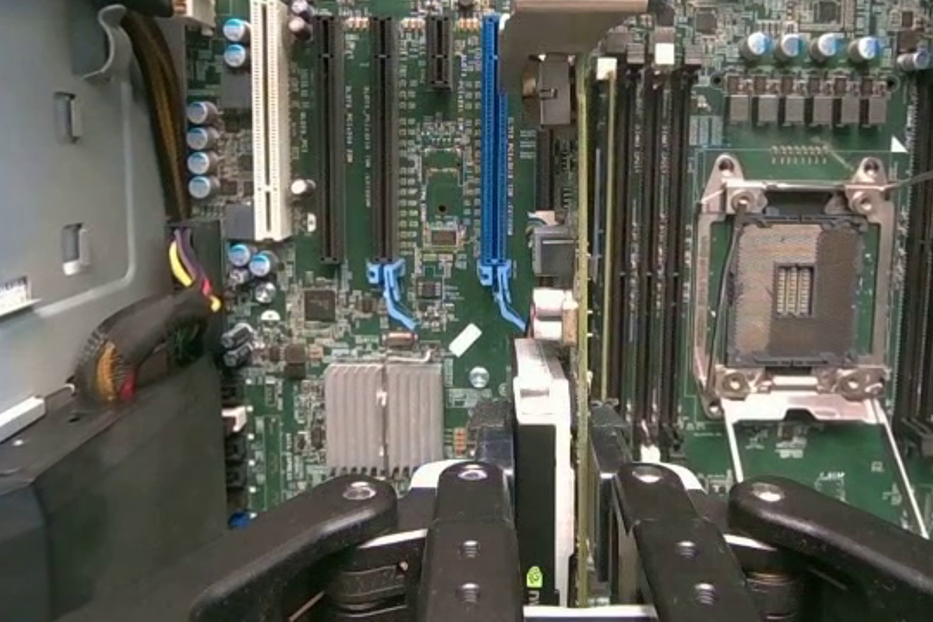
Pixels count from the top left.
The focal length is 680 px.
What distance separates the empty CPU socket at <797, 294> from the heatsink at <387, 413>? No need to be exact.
Straight line: 16 cm.
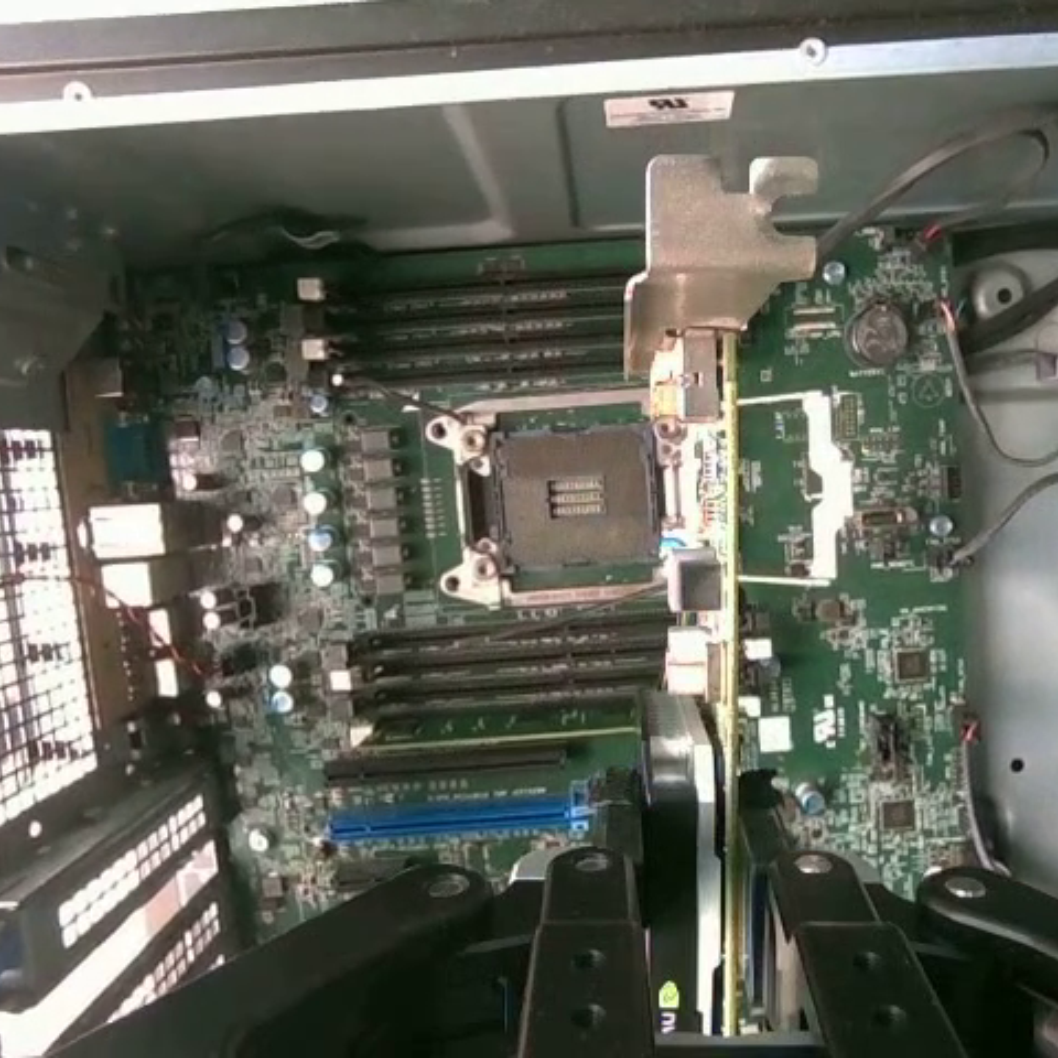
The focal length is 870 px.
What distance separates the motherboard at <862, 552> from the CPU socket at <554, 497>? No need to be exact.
Straight line: 12 cm.
